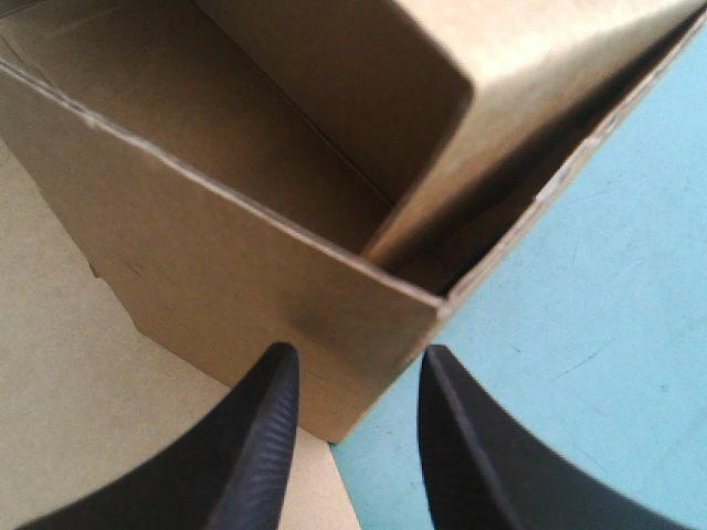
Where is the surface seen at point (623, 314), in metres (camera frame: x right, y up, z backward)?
(0.139, -0.038, -0.282)

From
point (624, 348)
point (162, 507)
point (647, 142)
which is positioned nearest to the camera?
point (162, 507)

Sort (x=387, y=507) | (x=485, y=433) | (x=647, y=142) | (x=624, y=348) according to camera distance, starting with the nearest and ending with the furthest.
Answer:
(x=485, y=433) < (x=387, y=507) < (x=624, y=348) < (x=647, y=142)

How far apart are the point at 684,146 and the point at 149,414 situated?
0.333 metres

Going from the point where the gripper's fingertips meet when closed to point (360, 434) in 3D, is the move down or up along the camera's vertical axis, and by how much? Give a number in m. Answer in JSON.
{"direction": "down", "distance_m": 0.053}

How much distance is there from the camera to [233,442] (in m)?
0.079

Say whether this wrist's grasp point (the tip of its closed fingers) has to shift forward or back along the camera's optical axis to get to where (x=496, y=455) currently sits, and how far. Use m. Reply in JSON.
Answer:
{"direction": "back", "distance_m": 0.045}

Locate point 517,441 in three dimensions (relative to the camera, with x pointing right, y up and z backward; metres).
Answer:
(0.024, -0.030, -0.081)

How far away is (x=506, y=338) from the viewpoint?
26.8 centimetres

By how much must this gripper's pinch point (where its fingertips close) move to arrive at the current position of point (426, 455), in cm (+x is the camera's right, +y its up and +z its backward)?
(1.3, -1.0, 1.5)

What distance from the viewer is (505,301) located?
276mm

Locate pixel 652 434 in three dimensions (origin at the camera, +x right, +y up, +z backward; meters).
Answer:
(0.140, -0.091, -0.258)

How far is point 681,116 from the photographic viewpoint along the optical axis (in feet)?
1.135

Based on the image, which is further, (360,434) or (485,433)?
(360,434)

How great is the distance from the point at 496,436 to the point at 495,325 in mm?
194

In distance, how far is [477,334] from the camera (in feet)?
0.875

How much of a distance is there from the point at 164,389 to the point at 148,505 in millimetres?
187

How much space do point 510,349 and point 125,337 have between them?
179 millimetres

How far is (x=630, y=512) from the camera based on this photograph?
63mm

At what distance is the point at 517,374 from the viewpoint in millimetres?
261

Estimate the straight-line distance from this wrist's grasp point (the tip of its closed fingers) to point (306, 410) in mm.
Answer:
90

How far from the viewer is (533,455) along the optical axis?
7.7cm

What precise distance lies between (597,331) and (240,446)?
243 millimetres

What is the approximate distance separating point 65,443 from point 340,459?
4.43 inches

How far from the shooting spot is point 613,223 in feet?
1.001

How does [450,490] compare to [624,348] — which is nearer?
[450,490]

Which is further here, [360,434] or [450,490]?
[360,434]
